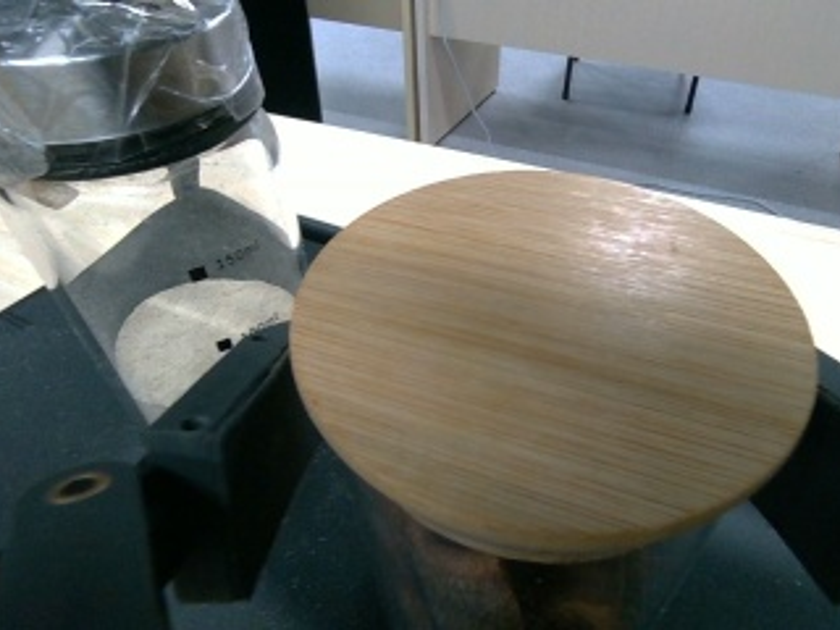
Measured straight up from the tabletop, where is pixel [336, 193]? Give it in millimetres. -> 0 mm.
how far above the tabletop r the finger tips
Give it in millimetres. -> 70 mm.
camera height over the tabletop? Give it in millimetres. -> 150 mm.
